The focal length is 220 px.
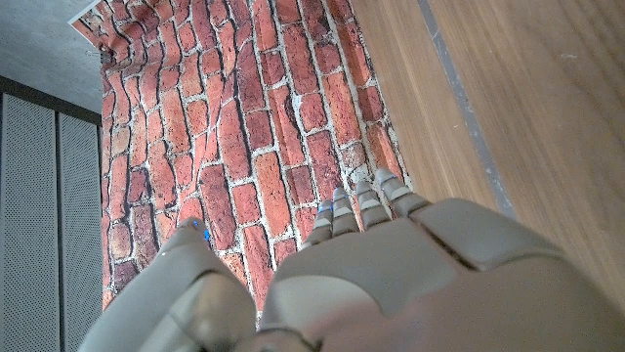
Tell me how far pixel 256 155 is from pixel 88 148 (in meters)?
1.269

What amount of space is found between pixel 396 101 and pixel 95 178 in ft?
5.064

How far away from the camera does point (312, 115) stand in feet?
1.746

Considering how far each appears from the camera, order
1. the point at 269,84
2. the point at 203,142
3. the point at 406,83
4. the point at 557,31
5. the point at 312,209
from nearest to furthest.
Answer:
the point at 557,31 → the point at 406,83 → the point at 312,209 → the point at 269,84 → the point at 203,142

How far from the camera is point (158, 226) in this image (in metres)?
0.594

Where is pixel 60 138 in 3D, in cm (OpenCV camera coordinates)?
(-125.0, -20.2, 109.7)

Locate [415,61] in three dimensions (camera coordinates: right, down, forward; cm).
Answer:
(15.7, -16.1, 31.6)

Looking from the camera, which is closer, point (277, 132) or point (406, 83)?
point (406, 83)

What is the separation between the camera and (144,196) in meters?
0.606

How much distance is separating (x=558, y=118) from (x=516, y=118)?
0.033 m

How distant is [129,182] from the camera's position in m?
0.623

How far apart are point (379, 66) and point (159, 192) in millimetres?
645

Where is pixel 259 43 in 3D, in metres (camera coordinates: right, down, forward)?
(-0.128, -0.334, 0.572)

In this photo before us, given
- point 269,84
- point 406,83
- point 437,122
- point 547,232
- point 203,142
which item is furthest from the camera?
point 203,142

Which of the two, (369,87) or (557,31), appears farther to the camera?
(369,87)

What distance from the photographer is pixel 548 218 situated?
17.1cm

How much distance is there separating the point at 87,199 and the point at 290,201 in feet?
4.167

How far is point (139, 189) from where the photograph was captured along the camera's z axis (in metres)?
0.610

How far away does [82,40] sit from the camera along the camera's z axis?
904 mm

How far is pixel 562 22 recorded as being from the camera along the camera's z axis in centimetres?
12.8

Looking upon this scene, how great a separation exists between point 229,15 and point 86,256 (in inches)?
49.05

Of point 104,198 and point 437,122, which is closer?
point 437,122

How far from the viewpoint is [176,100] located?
64.1 cm
